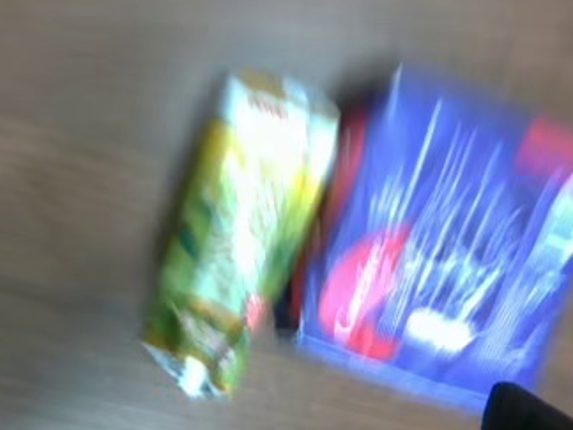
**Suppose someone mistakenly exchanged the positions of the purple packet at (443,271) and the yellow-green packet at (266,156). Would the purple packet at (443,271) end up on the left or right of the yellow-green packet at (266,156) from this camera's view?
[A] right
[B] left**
[B] left

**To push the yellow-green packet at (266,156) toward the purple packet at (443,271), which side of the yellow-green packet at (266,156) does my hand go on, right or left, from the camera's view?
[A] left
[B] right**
[A] left

